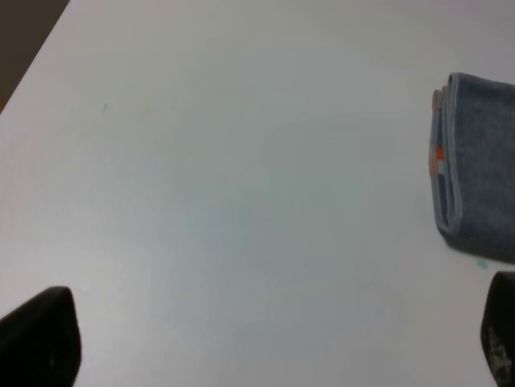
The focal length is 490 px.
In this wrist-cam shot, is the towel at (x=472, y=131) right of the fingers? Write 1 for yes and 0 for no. 1
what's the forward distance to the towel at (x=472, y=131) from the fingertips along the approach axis 312 millimetres
